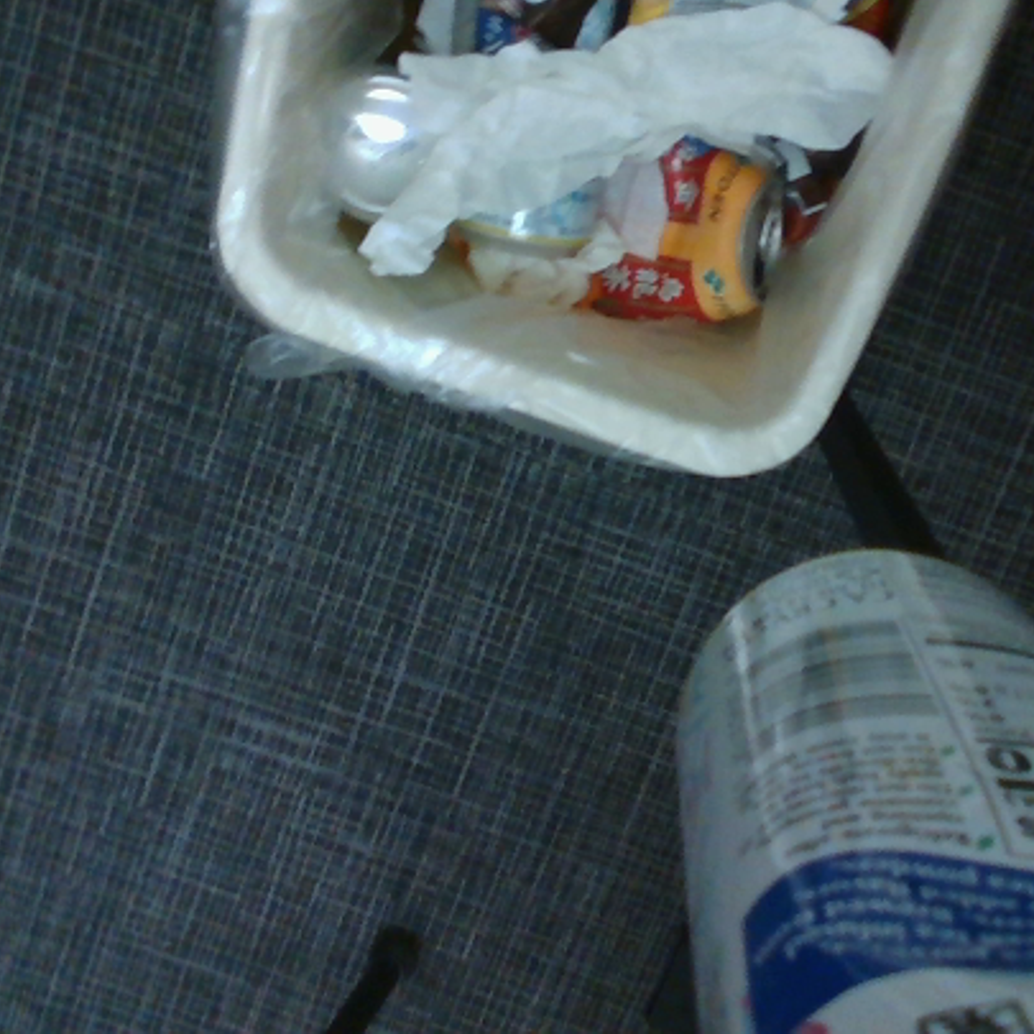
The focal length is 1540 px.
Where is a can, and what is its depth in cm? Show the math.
Location: (695, 215)
Opposite edges: (609, 216), (780, 256)
Size in pixels = sqrt((780 - 609)**2 + (256 - 216)**2) = 176 px
Real size ~ 6.8 cm
Depth = focal length * real size / size in pixels = 1540 * 6.8 / 176 = 59.5 cm
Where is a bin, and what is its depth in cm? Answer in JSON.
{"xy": [718, 402], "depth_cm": 53.2}
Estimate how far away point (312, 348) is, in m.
0.535
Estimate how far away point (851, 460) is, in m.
0.646
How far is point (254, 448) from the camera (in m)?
0.874
